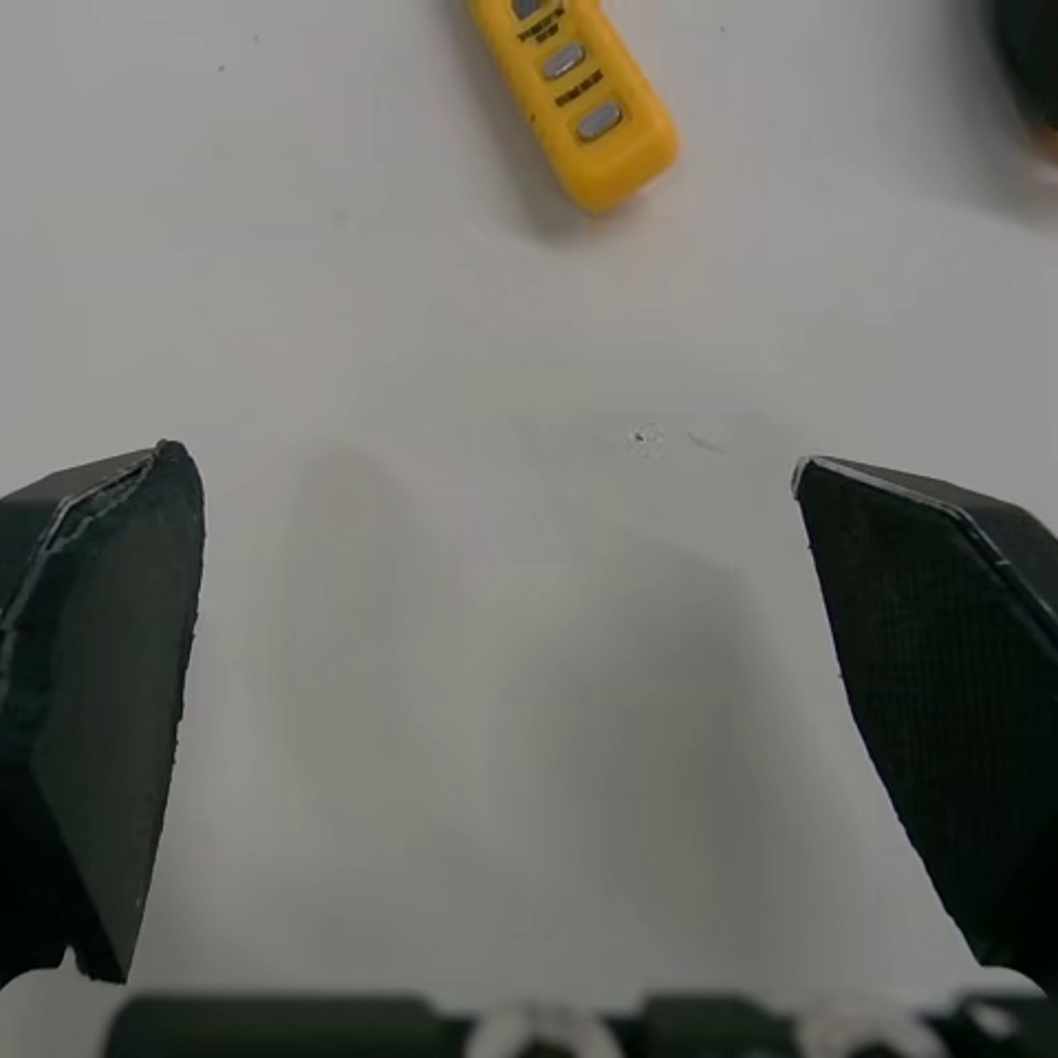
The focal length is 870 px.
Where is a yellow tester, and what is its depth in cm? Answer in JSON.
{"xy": [600, 122], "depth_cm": 13.8}
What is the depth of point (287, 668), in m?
0.117
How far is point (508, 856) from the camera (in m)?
0.102
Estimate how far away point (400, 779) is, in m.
0.109
